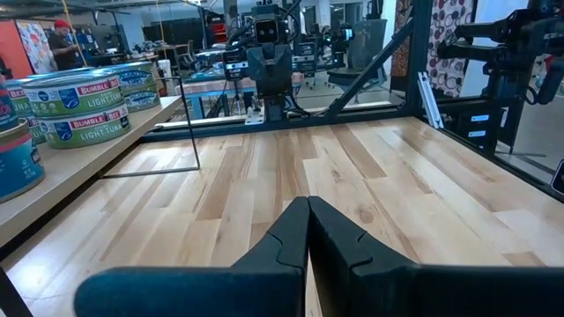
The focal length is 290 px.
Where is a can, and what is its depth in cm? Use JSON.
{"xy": [22, 170], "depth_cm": 19.8}
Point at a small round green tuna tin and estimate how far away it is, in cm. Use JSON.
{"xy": [71, 95], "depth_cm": 26.6}
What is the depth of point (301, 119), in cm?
74.0
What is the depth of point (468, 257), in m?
0.296
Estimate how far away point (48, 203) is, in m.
0.201
